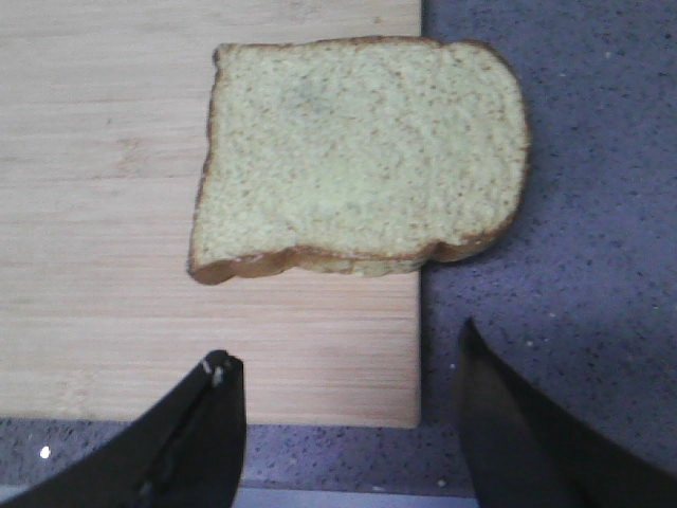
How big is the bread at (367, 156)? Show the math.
Real size ≈ 13.8 cm
Endpoints: (206, 164), (527, 149)
Apparent size = √((527 − 206)² + (164 − 149)²) = 321 px
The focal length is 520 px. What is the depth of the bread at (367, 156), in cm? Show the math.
Depth = focal length × real size ÷ apparent size = 520 × 13.8 ÷ 321 = 22.4 cm
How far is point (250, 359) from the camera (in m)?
0.216
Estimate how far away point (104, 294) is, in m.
0.234
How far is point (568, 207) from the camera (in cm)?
23.9
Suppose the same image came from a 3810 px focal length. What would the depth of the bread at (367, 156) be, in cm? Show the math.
Depth = focal length × real size ÷ apparent size = 3810 × 13.8 ÷ 321 = 163.8 cm
